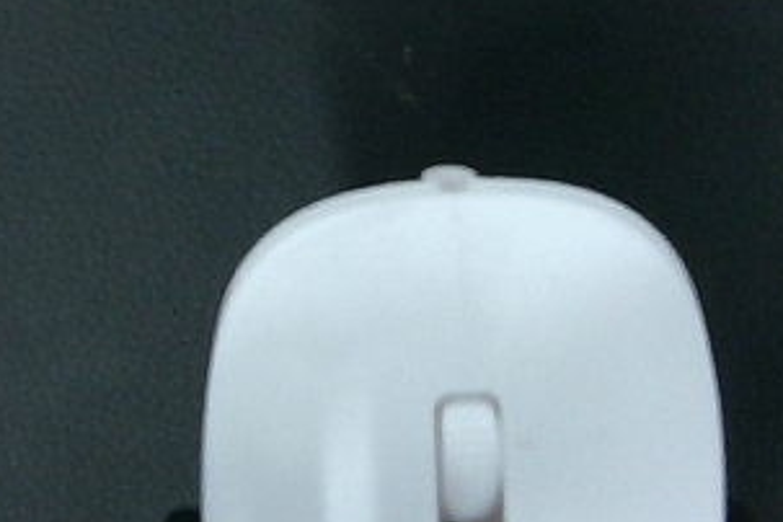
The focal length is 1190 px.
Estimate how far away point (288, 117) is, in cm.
17.2
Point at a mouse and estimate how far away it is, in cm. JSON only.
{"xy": [466, 510], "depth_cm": 13.3}
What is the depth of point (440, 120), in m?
0.172
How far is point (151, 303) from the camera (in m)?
0.179
